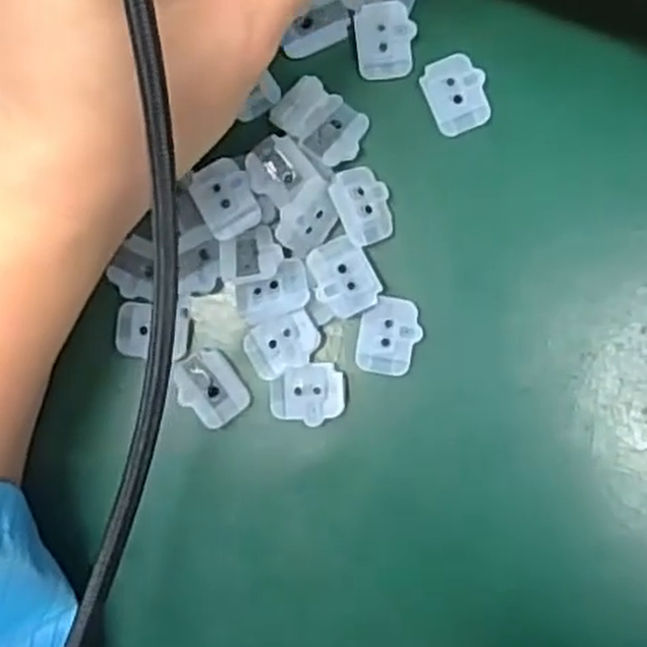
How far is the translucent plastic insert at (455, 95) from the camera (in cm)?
23.4
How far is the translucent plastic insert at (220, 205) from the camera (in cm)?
23.3
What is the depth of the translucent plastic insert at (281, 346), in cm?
22.9
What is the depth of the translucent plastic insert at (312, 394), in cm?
22.9
